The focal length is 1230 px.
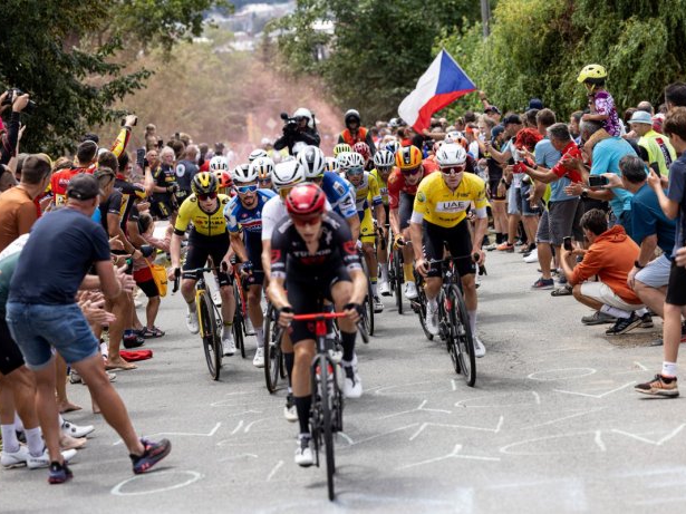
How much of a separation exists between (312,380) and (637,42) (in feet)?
51.0

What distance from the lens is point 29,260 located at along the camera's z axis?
8117 millimetres

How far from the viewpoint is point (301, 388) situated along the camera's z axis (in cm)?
803

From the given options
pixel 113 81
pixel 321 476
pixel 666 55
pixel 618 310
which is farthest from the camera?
pixel 113 81

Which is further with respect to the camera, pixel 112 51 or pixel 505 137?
pixel 112 51

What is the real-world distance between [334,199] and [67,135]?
14.2 metres

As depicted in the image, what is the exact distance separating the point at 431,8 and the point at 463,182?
127ft

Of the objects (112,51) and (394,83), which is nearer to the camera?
(112,51)

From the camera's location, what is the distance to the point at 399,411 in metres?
9.73

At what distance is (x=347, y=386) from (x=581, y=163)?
5.84 metres

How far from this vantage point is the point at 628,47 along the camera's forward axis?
21855mm

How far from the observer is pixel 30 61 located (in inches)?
846

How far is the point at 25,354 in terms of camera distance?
827 centimetres

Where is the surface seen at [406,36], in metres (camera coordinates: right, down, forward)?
(2.59, -8.99, 50.23)

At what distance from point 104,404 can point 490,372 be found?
4.04 metres

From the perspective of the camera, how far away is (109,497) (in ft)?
26.3

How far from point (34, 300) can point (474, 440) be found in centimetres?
314

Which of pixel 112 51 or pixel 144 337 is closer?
pixel 144 337

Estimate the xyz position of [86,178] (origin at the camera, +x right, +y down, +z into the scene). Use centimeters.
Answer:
(-174, -53, 838)

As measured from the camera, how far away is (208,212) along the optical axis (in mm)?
12479

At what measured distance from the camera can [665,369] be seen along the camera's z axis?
9.21 meters

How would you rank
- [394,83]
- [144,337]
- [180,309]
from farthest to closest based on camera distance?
[394,83], [180,309], [144,337]

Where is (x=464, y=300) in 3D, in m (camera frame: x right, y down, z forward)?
(1.07, 0.38, 10.90)
